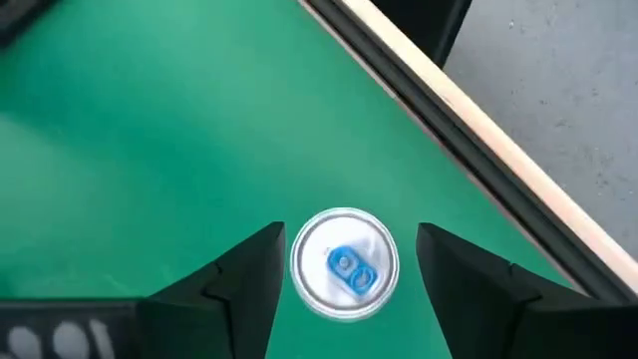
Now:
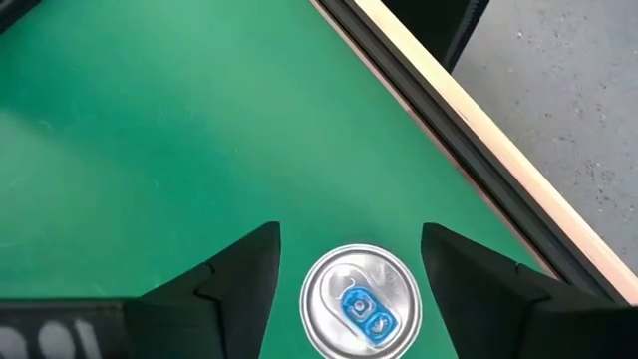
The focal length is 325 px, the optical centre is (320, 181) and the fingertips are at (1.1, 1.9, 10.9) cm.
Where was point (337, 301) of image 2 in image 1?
[324, 258]
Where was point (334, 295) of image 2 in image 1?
[321, 253]
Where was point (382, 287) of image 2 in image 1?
[364, 245]
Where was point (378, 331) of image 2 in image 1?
[361, 284]
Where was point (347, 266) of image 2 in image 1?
[333, 228]
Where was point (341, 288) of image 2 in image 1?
[327, 247]
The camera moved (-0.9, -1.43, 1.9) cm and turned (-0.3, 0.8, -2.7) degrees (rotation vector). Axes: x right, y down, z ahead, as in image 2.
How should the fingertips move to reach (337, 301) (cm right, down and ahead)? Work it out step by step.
In image 1: (324, 258)
Lens distortion: small
Corrected for the turn = (324, 258) rotated by (0.3, -0.8, 2.7) degrees = (316, 256)
Shift in y = 256 − 301 = -45 px
Pixels from centre = 256 − 181 = 75 px
Depth = (focal length × move down − pixels from centre × move ahead) / shift = (325 × (-1.43) − 75 × 1.9) / (-45) = (-464.75 − 142.5) / (-45) = -607.25 / (-45) = 13.5 cm
Right of the camera = (x − centre x) × depth / focal length = (337 − 320) × 13.5 / 325 = 0.7 cm
Down from the camera = (y − centre y) × depth / focal length = (301 − 181) × 13.5 / 325 = 5.0 cm
From the fingertips = (right, down, depth) − fingertips = (0.7, 5.0, 13.5) − (1.1, 1.9, 10.9) = (-0.4, 3.1, 2.6) cm
Would closing now pinch that exact spot? no
